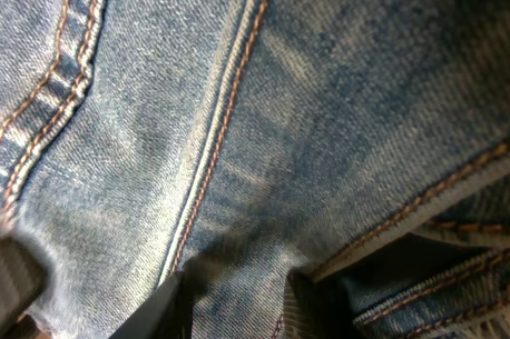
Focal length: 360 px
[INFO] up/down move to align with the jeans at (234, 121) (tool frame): 0.045 m up
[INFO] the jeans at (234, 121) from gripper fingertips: 0.045 m
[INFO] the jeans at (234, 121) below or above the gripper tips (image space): above
